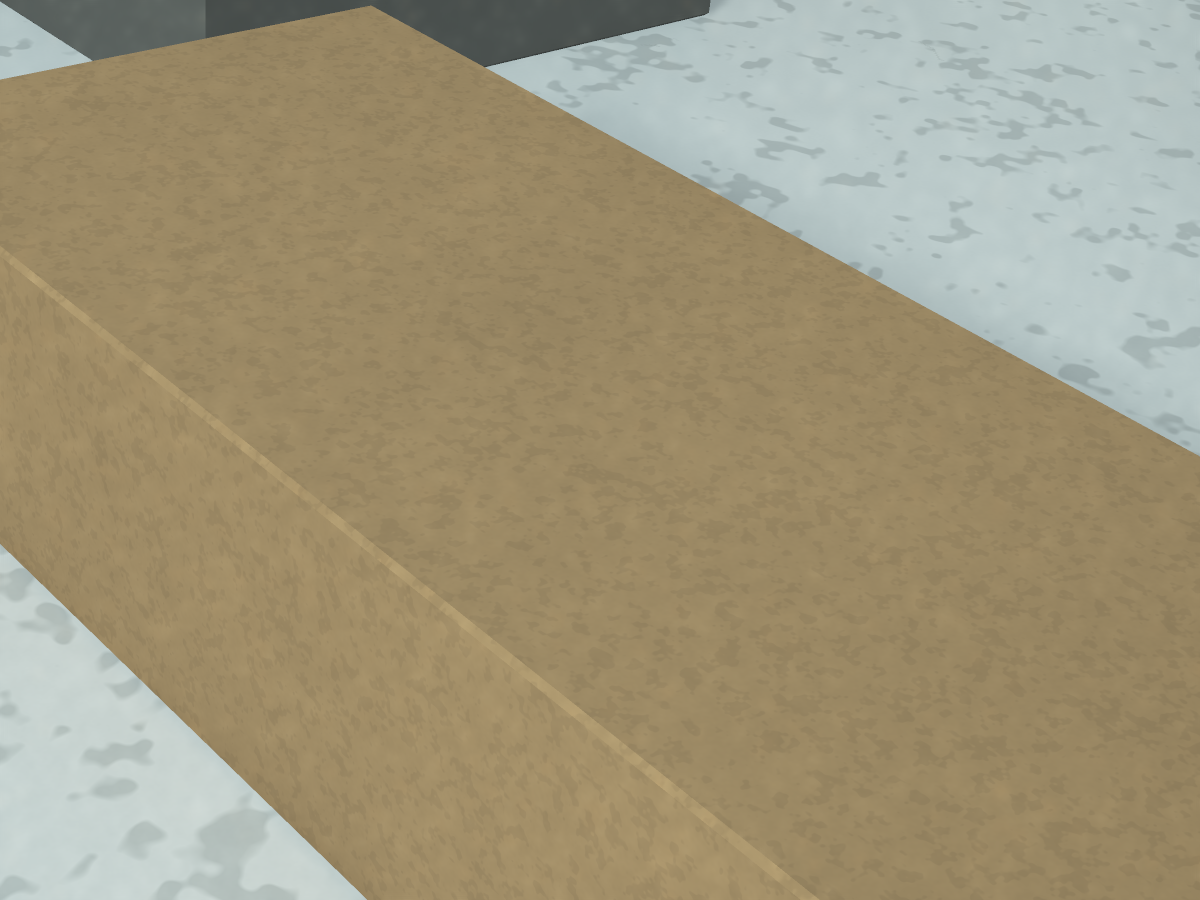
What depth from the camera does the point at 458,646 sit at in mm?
235

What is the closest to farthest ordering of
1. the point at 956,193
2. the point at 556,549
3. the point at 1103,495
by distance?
the point at 556,549
the point at 1103,495
the point at 956,193

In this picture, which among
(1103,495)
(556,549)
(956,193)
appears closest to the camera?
(556,549)

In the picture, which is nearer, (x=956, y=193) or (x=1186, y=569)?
(x=1186, y=569)

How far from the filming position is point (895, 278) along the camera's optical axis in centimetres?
43.6

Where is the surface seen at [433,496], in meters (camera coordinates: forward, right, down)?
(0.253, -0.020, 0.006)

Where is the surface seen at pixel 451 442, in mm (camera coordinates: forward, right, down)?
(264, -19, -1)

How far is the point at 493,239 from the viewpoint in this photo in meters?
0.313

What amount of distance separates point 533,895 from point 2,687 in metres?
0.099

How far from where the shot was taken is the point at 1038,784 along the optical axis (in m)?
0.219

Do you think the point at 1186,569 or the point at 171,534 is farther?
the point at 171,534

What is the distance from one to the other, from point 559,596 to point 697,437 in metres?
0.041

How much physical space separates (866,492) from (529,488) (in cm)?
4.2

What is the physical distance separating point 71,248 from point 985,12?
13.74 inches

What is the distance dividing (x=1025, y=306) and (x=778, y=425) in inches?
6.71

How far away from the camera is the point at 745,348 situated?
0.959 ft

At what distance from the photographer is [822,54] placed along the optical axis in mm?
541

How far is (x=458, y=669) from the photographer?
0.774ft

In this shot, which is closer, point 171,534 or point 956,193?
point 171,534

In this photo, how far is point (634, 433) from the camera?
270 mm

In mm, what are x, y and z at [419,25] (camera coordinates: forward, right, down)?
(489, -42, -98)

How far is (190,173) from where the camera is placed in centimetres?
32.1
